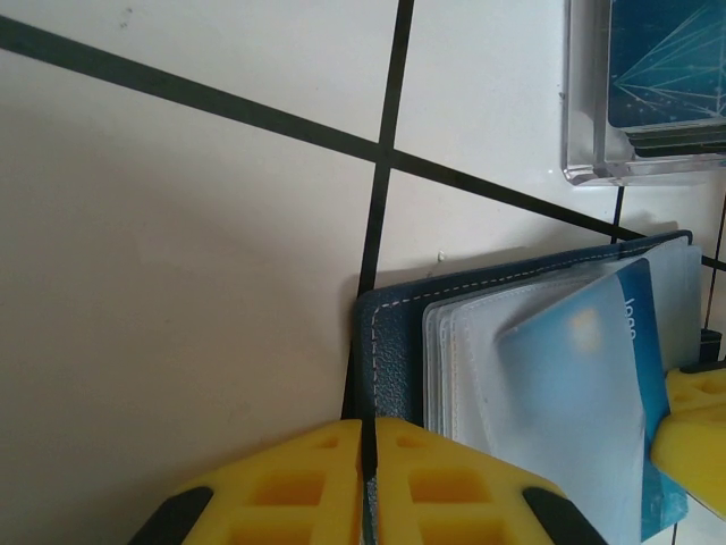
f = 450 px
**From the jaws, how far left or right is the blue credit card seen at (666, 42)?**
Right 7.6 cm.

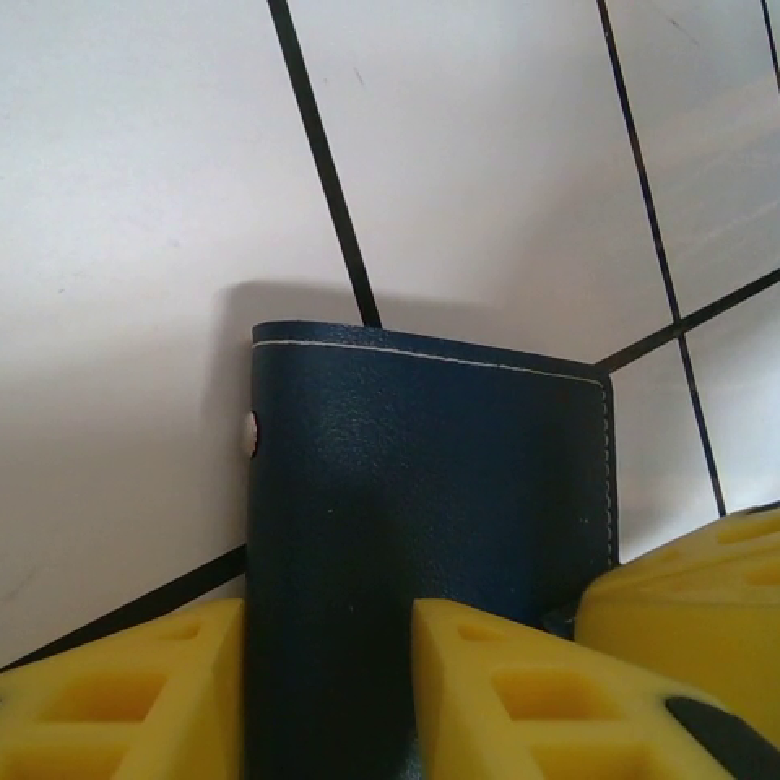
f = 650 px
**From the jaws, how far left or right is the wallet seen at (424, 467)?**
Right 1.4 cm.

